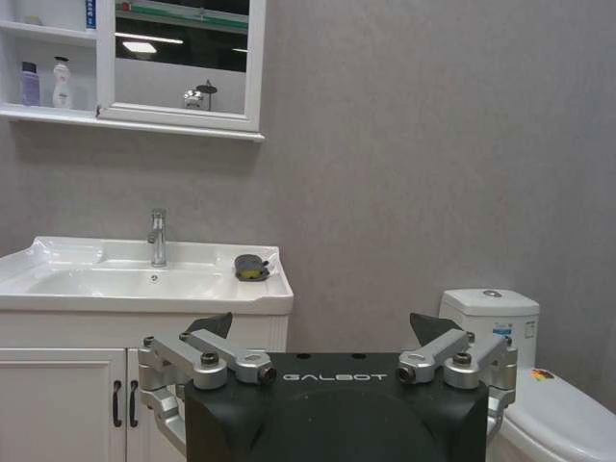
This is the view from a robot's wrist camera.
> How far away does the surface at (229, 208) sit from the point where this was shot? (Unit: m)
1.325
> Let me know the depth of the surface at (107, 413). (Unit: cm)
90.4
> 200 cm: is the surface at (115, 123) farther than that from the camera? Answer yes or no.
no
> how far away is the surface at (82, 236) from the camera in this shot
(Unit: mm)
1257
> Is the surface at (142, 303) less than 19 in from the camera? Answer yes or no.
no
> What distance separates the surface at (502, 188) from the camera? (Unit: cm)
149.0
